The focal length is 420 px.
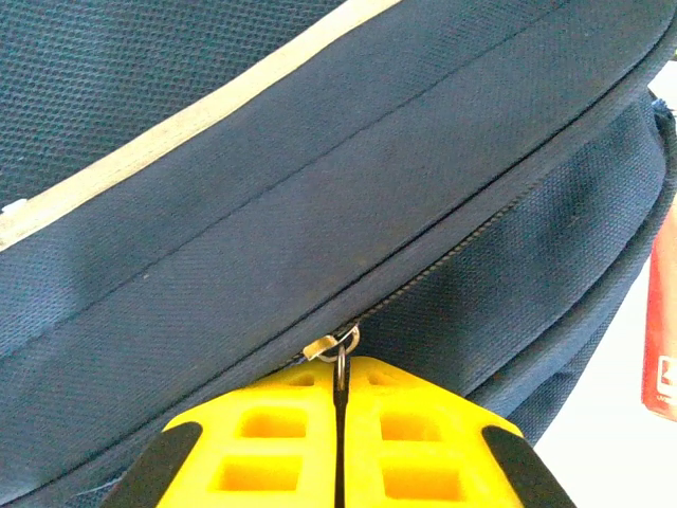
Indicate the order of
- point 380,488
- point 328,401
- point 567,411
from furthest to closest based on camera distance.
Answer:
point 567,411, point 328,401, point 380,488

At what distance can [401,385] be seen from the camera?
76 mm

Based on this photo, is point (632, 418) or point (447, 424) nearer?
point (447, 424)

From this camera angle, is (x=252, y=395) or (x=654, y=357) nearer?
(x=252, y=395)

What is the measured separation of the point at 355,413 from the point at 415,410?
0.011m

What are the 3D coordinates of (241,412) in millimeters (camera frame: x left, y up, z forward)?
(16, -26, 68)

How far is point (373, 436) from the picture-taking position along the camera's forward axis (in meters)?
0.061

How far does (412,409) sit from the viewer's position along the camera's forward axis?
7.0cm

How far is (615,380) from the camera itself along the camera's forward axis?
0.791 ft

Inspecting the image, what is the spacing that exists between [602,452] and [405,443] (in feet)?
0.757

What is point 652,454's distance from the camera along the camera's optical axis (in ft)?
0.762

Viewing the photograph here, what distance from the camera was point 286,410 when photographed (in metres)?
0.071

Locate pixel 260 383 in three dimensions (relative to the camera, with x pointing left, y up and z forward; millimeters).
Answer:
(14, -24, 77)

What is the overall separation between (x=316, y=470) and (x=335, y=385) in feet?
0.087

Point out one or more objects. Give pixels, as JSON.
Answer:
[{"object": "zip track", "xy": [455, 249]}]

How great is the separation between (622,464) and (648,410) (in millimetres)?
37

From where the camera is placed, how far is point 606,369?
0.793 feet

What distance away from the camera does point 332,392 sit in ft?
0.246
